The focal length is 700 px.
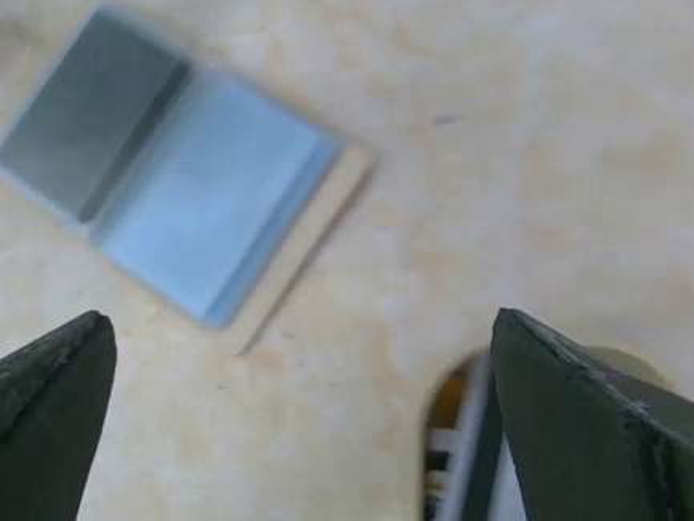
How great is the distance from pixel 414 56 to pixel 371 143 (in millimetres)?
44

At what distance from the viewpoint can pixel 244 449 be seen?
29.7 centimetres

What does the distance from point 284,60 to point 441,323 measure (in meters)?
0.14

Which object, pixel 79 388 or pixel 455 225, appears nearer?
pixel 79 388

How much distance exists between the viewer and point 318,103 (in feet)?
1.01

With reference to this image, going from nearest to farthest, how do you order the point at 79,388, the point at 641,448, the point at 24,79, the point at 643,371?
the point at 641,448 < the point at 79,388 < the point at 643,371 < the point at 24,79

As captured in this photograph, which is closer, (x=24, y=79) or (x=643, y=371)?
(x=643, y=371)

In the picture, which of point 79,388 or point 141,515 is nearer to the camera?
point 79,388

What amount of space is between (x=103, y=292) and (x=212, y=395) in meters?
0.07

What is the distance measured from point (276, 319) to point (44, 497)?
0.19m

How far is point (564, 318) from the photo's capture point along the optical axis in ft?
0.97

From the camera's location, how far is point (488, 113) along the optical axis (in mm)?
305

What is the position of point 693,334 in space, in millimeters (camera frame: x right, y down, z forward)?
(143, 30, 293)

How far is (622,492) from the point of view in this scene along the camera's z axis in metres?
0.09

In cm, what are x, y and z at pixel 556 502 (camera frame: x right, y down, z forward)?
(3.4, 3.9, 11.4)

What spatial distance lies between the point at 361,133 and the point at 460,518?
0.16m

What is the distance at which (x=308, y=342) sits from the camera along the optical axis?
29.9 cm

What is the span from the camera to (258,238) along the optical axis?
292 mm

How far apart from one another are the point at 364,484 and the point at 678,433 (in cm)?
22.3

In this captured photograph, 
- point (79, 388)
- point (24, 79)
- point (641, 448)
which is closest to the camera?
point (641, 448)

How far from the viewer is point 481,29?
1.012 ft

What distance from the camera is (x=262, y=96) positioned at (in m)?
0.30

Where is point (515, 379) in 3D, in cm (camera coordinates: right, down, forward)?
(3.2, 2.3, 13.5)
